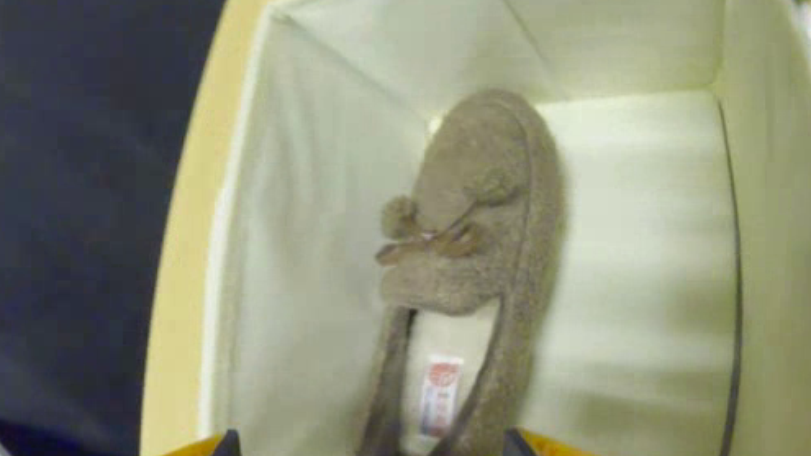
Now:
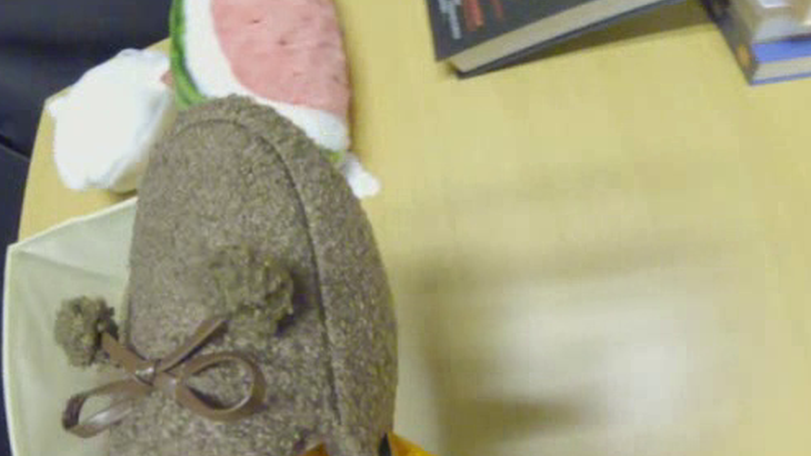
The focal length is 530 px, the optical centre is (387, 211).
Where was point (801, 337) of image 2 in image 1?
out of view
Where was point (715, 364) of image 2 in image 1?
out of view
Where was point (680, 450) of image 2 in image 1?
out of view
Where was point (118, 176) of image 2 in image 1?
out of view
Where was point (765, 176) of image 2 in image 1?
out of view
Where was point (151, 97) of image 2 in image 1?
out of view
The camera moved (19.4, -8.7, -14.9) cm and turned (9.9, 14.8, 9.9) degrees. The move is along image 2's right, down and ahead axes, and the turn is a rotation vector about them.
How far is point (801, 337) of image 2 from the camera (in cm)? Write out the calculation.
Match in image 1: out of view, so can't triangulate
Depth ~ 28.6 cm
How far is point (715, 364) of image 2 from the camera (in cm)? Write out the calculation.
Match in image 1: out of view, so can't triangulate
Depth ~ 30.7 cm
